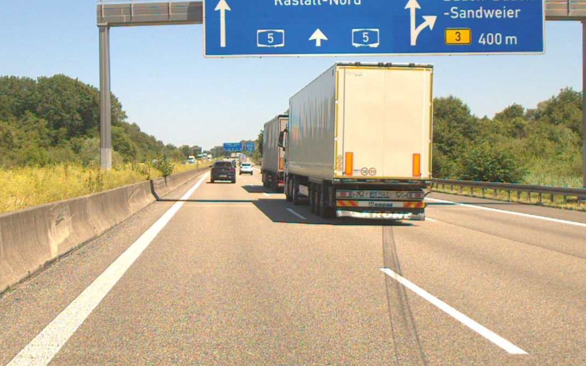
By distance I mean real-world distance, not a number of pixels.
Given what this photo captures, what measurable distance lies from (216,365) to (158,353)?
1.99ft

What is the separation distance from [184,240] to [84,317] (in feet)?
29.1

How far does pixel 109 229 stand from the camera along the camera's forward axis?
1941 cm

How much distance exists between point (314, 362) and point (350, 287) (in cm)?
427

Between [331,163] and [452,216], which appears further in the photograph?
[452,216]

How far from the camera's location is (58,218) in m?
14.4

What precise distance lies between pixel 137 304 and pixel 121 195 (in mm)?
14887

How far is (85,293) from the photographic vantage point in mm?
10166

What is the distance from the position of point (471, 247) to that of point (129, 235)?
686cm

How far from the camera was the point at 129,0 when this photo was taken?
3450 centimetres

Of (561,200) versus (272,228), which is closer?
(272,228)

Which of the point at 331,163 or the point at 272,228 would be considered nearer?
the point at 272,228

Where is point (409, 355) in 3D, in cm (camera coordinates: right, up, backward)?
(94, -133, -727)

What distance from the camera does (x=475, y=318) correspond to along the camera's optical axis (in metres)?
9.02

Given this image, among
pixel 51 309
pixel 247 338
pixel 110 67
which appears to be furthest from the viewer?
pixel 110 67

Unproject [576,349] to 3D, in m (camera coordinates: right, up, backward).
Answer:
(2.40, -1.34, -7.66)

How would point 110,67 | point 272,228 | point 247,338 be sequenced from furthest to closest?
point 110,67 → point 272,228 → point 247,338

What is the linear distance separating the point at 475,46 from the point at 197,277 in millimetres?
25521

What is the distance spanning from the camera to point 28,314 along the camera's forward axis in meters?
8.77

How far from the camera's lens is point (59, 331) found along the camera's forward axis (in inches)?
310

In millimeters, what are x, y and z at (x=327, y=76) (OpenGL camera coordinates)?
(946, 2833, -24476)

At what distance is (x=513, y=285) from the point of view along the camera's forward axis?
38.7 feet

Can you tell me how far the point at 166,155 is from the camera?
151 feet
